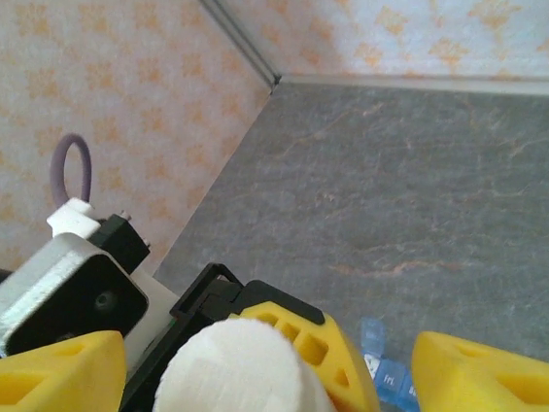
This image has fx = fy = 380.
Operator: How far does the point at (x=338, y=47) lie from the point of view of this shot in cm? Don't use digits.
Robot: Sixty-nine centimetres
Operator: Figure out whether the point at (x=542, y=199) or the point at (x=137, y=96) is nearer the camera.
Robot: The point at (x=542, y=199)
Operator: dist the point at (x=542, y=199) to the point at (x=223, y=61) in cm? Don't use digits.
Robot: Sixty-five centimetres
Operator: How far back from the lens is the point at (x=507, y=13) in cm? Don't use digits.
Robot: Forty-six centimetres
Operator: How far is the point at (x=178, y=23) from where the picture was taken in cm? Don't use digits.
Robot: Seventy-four centimetres
Operator: Tell me the depth offset from the point at (x=406, y=95) to the point at (x=223, y=61). (in cm) Don't use digits.
Robot: Twenty-one centimetres
